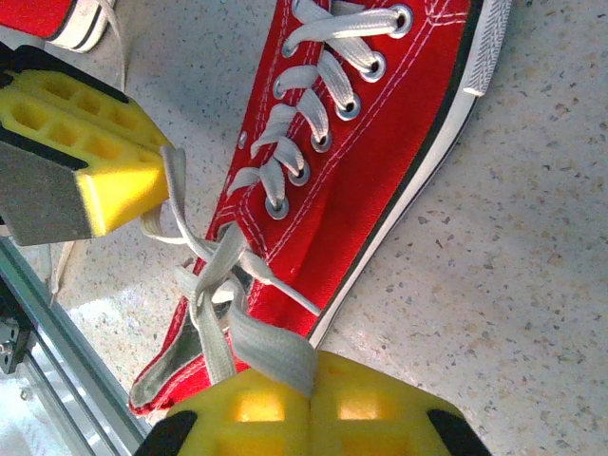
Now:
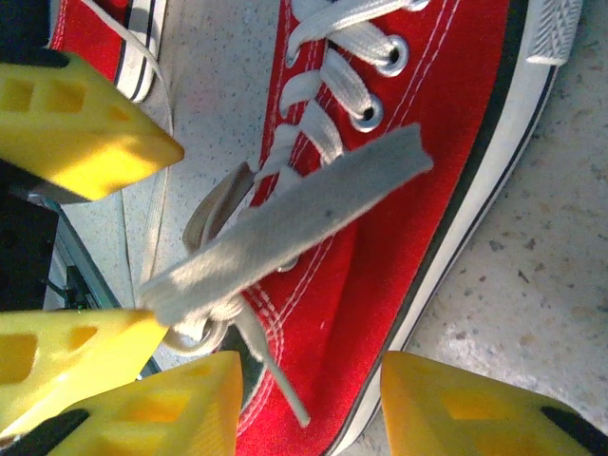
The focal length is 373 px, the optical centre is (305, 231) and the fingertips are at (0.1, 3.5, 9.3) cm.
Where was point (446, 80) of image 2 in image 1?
[410, 93]
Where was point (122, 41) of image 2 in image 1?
out of view
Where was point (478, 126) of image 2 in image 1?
[427, 130]
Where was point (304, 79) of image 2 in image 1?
[302, 70]
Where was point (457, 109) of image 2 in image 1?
[415, 115]
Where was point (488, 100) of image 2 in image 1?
[436, 112]
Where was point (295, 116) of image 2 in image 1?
[292, 99]
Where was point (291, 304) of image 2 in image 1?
[277, 247]
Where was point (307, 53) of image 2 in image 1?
[305, 50]
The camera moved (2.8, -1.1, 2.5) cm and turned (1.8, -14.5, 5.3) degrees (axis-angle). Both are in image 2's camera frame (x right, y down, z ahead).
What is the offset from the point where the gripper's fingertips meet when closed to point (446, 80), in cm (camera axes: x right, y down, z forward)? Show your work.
In image 1: (410, 93)
Lens distortion: small
With the camera's turn undone = (410, 93) rotated by (-1.8, 14.5, -5.3) degrees = (505, 78)
Shift in x = 505 - 446 = 59 px
Pixels from centre = 505 - 305 = 200 px
Depth = (focal length * move right - pixels from centre * move ahead) / shift = (373 * 2.8 - 200 * 2.5) / 59 = (1044.4 - 500) / 59 = 544.4 / 59 = 9.2 cm
Right of the camera = (x - centre x) * depth / focal length = (446 - 305) * 9.2 / 373 = 3.5 cm
Down from the camera = (y - centre y) * depth / focal length = (80 - 231) * 9.2 / 373 = -3.7 cm
Offset = (right, down, depth) - fingertips = (3.5, -3.7, 9.2) - (0.1, 3.5, 9.3) = (3.4, -7.2, -0.1) cm
Would closing now pinch that exact spot? no
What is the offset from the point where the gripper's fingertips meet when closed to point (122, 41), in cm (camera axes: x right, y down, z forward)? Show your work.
In image 1: out of view, so can't triangulate
Depth: about 25.1 cm
Right of the camera: about -12.5 cm
Down from the camera: about -13.0 cm
Offset = (right, down, depth) - fingertips = (-12.5, -13.0, 25.1) - (0.1, 3.5, 9.3) = (-12.6, -16.5, 15.8) cm
Would closing now pinch that exact spot? no
